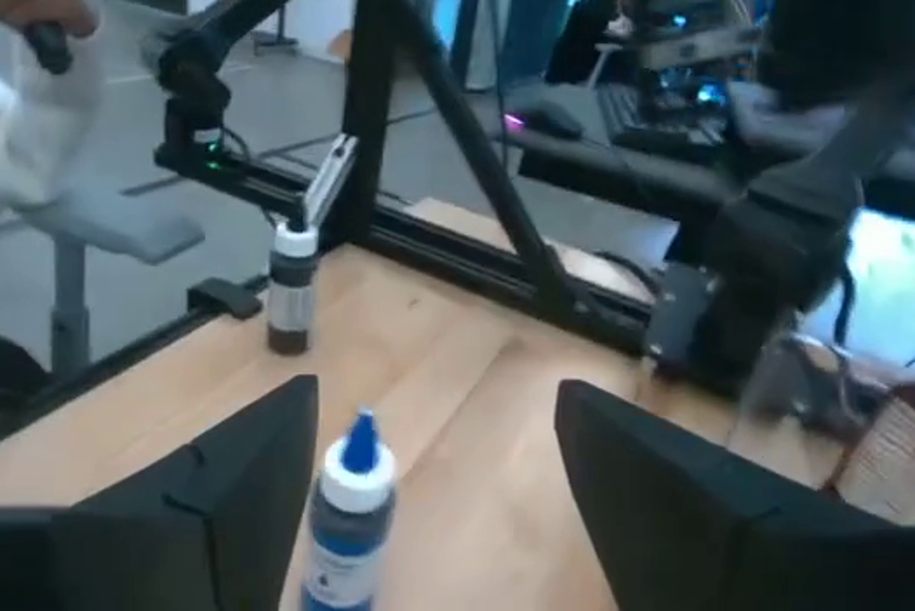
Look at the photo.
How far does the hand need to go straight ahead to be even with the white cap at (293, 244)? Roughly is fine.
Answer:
Projected onto the approach axis, the distance from the fingertips to the white cap at (293, 244) comes to 27 cm.
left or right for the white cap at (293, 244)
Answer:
Compared with the jaws, the white cap at (293, 244) is off to the left.
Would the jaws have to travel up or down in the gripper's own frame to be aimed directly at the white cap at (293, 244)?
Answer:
For pointing at the white cap at (293, 244), the required vertical shift in the gripper frame is down.
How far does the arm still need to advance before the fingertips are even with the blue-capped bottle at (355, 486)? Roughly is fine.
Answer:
Only counting the approach direction, the blue-capped bottle at (355, 486) is forward of the fingertip plane by 8 cm.
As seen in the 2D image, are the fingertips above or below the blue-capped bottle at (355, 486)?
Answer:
The fingertips appear above the blue-capped bottle at (355, 486) in the 2D image.
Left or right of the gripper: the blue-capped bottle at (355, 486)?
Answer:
Measured against the claw, the blue-capped bottle at (355, 486) lies left.
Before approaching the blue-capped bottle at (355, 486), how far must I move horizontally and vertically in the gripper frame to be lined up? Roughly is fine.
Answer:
Aligning the claw with the blue-capped bottle at (355, 486) in the gripper's own frame takes 3 cm left and 8 cm down.
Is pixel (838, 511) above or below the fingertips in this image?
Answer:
In the image, pixel (838, 511) is below the fingertips.
